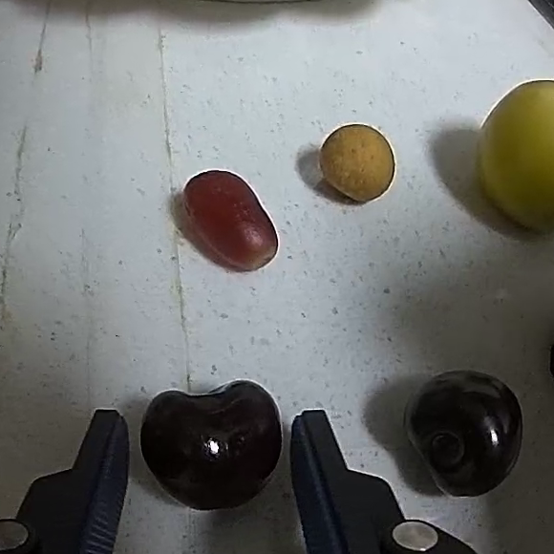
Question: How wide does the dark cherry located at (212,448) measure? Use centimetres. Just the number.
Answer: 2.8

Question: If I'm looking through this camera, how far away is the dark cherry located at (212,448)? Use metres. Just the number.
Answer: 0.110

